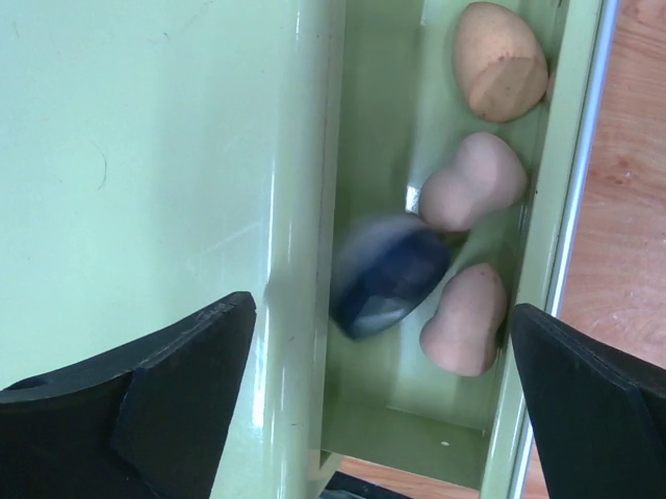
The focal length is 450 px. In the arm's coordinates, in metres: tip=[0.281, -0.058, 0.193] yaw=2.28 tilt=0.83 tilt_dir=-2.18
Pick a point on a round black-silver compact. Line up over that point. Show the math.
Round black-silver compact: pixel (387, 276)
Going straight down, the gripper lands at: (413, 287)
Gap right in the image ≈ -0.011 m
Gap up in the image ≈ 0.004 m
Image right, in the arm's axes = (cos(yaw), sin(yaw)) = (cos(2.28), sin(2.28)) = (-0.651, 0.759)
Image up, in the arm's axes = (-sin(yaw), cos(yaw)) = (-0.759, -0.651)
Move = gap right × image right + gap up × image up = -0.011 × (-0.651, 0.759) + 0.004 × (-0.759, -0.651) = (0.004, -0.011) m
New position = tip + move = (0.281, -0.058) + (0.004, -0.011) = (0.285, -0.069) m
Distance to move = √(0.004² + (-0.011)²) = 0.012 m
Lined up before moving (within 0.02 m)? 0.012 < 0.02, so yes
